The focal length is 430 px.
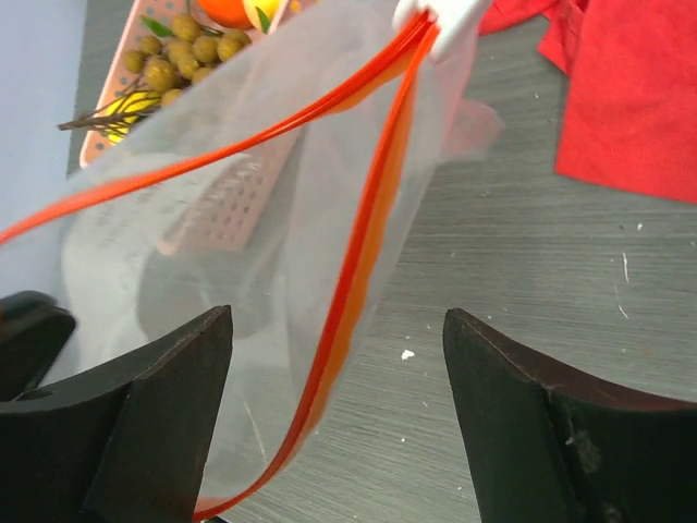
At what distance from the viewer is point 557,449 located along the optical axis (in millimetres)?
71

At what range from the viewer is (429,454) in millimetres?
305

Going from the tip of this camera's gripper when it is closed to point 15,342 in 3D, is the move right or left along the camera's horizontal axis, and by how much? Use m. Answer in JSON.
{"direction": "left", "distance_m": 0.097}

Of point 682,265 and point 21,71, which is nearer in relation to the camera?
point 682,265

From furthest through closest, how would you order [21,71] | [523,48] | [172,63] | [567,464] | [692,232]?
1. [21,71]
2. [172,63]
3. [523,48]
4. [692,232]
5. [567,464]

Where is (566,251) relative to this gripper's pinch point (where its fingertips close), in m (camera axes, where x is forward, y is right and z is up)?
(0.119, 0.144, 0.028)

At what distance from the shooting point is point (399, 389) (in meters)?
0.322

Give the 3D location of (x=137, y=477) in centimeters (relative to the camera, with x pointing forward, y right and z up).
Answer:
(8.1, -3.9, -4.0)

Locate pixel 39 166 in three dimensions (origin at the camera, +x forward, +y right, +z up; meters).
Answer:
(0.660, -0.473, 0.157)

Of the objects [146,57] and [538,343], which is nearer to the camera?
[538,343]

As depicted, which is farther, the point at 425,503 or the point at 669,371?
the point at 425,503

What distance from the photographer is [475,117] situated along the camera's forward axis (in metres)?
0.308

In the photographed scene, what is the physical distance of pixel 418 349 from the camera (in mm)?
317

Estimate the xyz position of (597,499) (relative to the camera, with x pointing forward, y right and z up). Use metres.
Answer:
(0.064, 0.039, -0.035)

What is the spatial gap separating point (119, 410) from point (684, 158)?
0.957 feet

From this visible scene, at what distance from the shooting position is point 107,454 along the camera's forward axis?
71mm

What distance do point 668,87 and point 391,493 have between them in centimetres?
31.5

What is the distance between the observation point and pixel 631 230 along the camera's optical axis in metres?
0.250

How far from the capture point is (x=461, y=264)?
0.305 m

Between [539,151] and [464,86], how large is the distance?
0.248ft

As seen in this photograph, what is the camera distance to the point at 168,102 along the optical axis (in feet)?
1.174

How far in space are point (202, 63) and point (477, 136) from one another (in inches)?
9.76

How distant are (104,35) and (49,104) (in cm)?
14.4

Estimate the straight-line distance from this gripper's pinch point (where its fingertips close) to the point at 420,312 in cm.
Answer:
18.0

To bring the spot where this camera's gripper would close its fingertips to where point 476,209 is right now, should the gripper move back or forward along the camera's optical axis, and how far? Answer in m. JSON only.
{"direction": "forward", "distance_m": 0.153}

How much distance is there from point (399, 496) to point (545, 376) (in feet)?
0.897

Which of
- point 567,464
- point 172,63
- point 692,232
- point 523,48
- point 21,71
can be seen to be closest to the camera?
point 567,464
